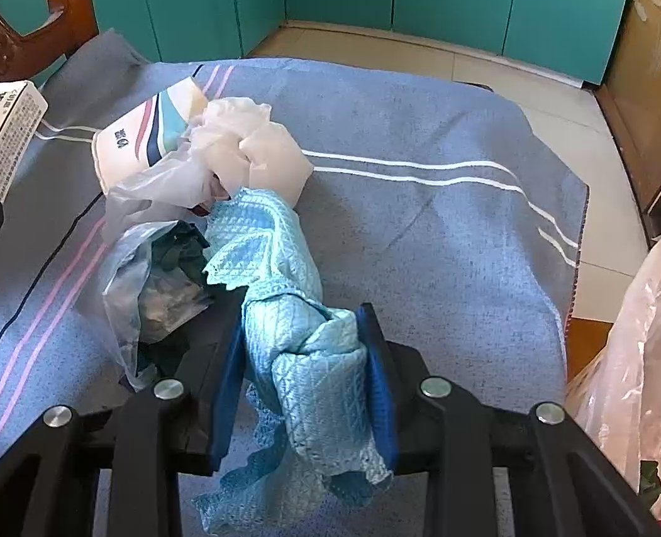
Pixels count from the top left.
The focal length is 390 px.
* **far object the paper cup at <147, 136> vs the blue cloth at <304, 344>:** the paper cup
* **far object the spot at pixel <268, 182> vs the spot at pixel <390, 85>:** the spot at pixel <390, 85>
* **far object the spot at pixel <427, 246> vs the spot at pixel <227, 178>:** the spot at pixel <427, 246>
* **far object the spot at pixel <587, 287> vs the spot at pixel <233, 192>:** the spot at pixel <587, 287>
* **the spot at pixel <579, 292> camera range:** 27.3 inches
